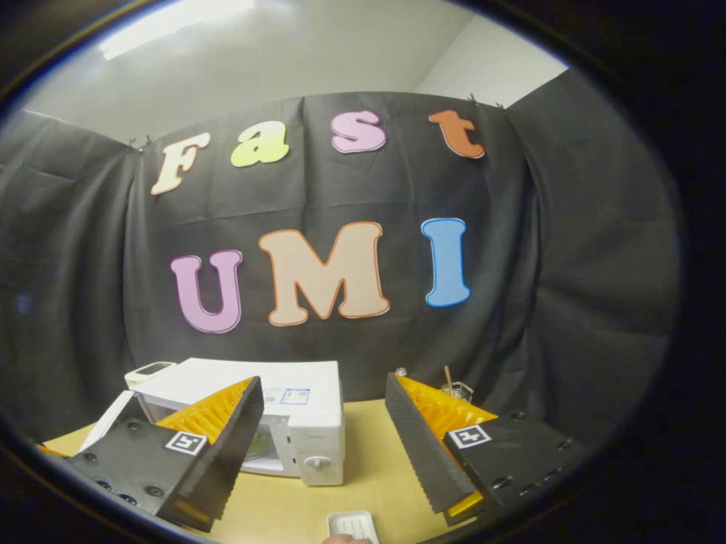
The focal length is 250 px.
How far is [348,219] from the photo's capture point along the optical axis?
714mm

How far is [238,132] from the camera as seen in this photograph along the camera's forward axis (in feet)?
2.34

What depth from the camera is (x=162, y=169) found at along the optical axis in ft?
2.23

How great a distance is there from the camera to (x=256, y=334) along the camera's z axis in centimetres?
68.3

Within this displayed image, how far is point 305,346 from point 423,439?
2.201 ft

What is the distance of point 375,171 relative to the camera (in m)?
0.73

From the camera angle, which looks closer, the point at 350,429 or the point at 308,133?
the point at 350,429

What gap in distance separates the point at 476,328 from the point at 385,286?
36.2 cm

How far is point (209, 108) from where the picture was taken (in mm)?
734

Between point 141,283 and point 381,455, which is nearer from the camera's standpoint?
point 381,455

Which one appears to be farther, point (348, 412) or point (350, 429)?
point (348, 412)

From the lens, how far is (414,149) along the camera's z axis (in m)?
0.73

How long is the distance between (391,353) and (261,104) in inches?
47.55

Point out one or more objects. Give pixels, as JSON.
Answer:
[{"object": "white tray", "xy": [352, 523]}]

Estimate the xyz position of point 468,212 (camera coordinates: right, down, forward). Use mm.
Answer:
(361, -222, 737)

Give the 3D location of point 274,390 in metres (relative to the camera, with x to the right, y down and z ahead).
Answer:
(-0.158, 0.254, 0.382)

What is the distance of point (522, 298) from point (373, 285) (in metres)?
0.56

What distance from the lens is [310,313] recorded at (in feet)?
2.29
